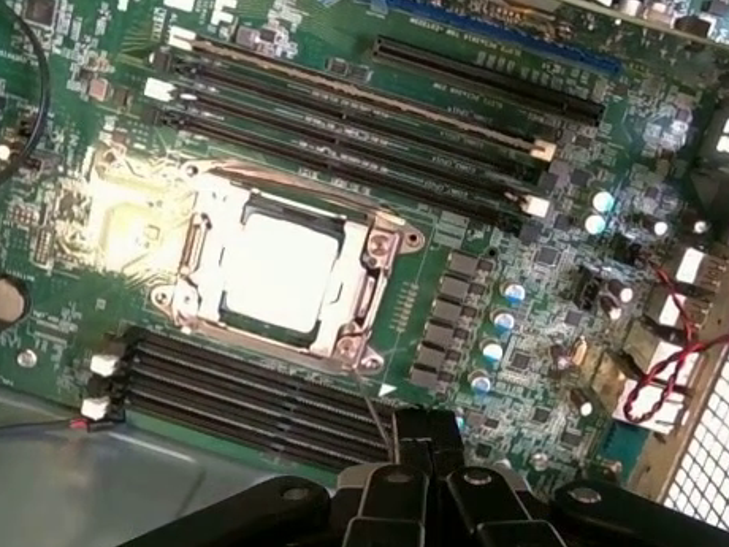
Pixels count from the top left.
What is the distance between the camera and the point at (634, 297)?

0.254 m

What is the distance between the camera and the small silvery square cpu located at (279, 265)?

0.254 m

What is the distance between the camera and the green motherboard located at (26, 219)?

0.265 m

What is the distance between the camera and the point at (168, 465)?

0.272 m

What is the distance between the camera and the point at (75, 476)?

0.248 m

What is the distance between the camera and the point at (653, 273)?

0.251 m

